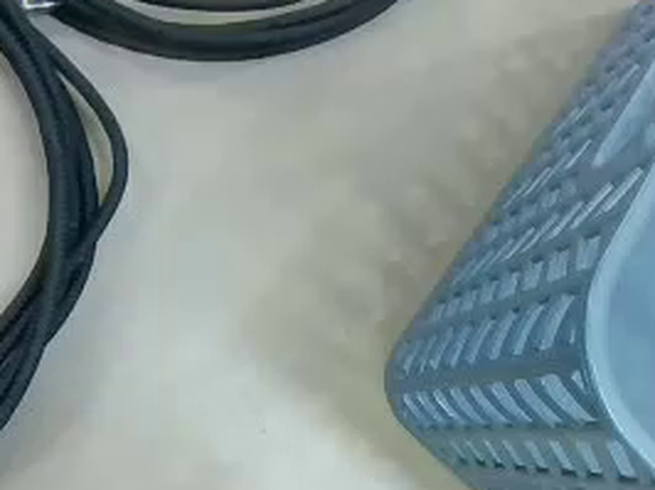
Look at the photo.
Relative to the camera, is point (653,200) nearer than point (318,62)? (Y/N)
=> Y
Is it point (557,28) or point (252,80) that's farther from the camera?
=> The farther one is point (557,28).
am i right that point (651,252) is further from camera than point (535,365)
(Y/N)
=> Y
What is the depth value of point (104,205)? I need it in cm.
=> It's 24.1 cm away.
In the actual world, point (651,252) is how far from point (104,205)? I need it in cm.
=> Roughly 19.1 cm in a straight line.
